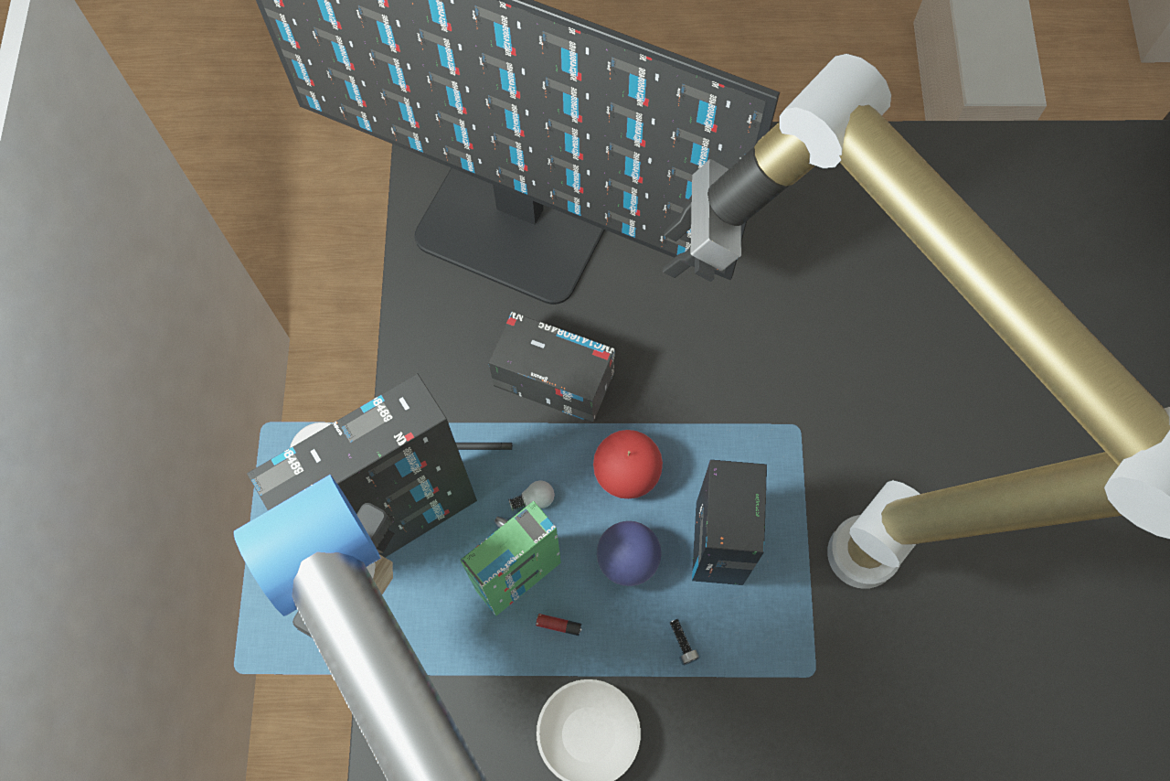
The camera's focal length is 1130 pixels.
Find the real distance, not the image one, between the ball at pixel (x=629, y=553) and the box at pixel (x=380, y=463).
a. 9 centimetres
b. 32 centimetres
c. 17 centimetres
b.
depth of the box at pixel (x=380, y=463)
a. 615 centimetres
b. 342 centimetres
c. 106 centimetres
d. 190 centimetres
c.
Is the surface at (x=217, y=170) further away from the camera than the bolt at pixel (x=684, y=644)?
a. Yes
b. No
a.
Checking: how far is the ball at pixel (x=629, y=553) from my camera right now?
a. 124 centimetres
b. 85 centimetres
a.
How far from the camera would you say the surface at (x=676, y=134) is?
a. 111 centimetres
b. 66 centimetres
c. 39 centimetres
d. 24 centimetres
a.
